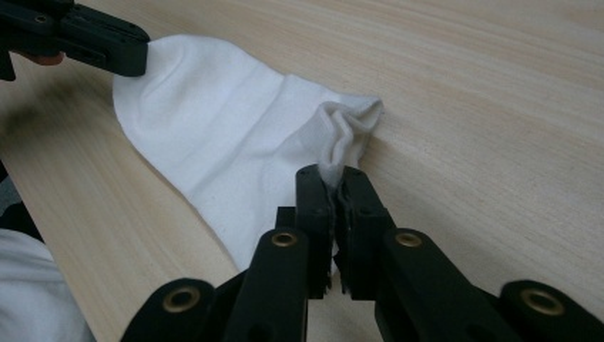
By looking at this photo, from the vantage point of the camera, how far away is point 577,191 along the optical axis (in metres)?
0.107

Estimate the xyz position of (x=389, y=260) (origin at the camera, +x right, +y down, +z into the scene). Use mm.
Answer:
(18, 18, 64)

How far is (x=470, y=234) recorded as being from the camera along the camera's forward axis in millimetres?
112

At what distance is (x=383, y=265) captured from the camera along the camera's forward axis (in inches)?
2.61

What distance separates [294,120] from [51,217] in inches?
6.48

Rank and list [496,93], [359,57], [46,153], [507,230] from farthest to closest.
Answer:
[46,153] → [359,57] → [496,93] → [507,230]

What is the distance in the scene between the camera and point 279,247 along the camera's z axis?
66 mm

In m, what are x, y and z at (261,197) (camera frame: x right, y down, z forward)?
(-0.016, 0.010, 0.121)

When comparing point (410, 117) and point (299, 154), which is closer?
point (299, 154)

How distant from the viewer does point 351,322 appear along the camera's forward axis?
0.113 m

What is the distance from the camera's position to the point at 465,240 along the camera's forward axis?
4.40 inches

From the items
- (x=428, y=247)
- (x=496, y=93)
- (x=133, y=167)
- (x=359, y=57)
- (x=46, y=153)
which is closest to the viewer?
(x=428, y=247)

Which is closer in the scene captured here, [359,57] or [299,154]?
[299,154]

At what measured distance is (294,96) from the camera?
146 millimetres

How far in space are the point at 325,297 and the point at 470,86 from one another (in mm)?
108

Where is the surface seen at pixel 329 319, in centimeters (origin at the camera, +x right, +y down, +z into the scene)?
(1.1, 5.6, 11.5)

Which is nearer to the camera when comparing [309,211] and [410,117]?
[309,211]

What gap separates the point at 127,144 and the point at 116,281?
0.082m

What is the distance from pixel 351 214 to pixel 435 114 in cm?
8.1

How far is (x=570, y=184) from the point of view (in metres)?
0.108

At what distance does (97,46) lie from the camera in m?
0.170

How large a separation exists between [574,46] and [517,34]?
0.069ft

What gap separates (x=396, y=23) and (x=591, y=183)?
11.0 cm
